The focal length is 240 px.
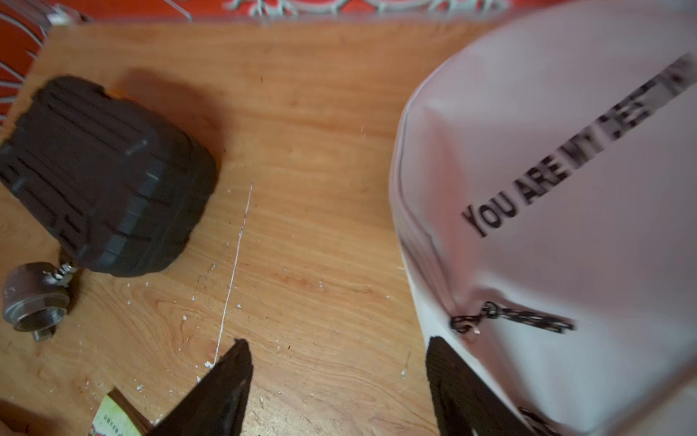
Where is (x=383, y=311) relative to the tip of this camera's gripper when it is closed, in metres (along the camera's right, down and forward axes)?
(0.036, 0.025, 0.100)

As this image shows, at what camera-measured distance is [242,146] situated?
0.27m

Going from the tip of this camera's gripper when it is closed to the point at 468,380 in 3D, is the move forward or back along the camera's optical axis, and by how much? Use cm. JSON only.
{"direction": "back", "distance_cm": 2.2}

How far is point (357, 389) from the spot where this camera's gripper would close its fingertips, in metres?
0.12

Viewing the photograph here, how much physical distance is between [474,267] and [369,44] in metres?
0.22

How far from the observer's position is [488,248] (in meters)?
0.17

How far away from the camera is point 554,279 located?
0.15 meters

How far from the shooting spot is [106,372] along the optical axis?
0.26 metres

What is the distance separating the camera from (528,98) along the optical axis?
172 mm

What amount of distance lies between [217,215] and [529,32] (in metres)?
0.31

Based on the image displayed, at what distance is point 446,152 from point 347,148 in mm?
92

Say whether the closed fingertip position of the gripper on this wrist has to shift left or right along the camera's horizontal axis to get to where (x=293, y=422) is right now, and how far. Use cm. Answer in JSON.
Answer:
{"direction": "left", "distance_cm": 3.6}

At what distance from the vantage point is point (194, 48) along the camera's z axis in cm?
33.0

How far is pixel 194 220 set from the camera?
258 millimetres

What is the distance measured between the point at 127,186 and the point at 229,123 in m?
0.12

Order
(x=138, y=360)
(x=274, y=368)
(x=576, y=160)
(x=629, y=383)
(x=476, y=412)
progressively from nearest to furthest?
(x=476, y=412) → (x=629, y=383) → (x=576, y=160) → (x=274, y=368) → (x=138, y=360)

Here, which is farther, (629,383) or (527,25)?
(527,25)

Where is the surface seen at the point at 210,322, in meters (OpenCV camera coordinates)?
(-0.124, 0.101, 0.236)

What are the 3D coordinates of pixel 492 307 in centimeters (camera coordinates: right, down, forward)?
(9.7, 5.8, 15.6)

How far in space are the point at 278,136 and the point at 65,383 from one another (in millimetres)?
345

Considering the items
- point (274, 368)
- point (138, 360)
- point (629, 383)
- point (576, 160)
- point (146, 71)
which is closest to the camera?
point (629, 383)

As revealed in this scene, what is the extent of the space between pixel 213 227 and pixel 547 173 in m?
0.29

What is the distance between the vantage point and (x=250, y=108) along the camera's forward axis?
0.918ft

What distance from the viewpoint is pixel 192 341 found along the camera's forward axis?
236 mm

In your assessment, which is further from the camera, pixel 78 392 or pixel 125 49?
pixel 125 49

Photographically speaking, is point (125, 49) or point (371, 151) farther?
point (125, 49)

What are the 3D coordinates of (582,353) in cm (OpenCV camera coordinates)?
(13.9, 7.7, 14.1)
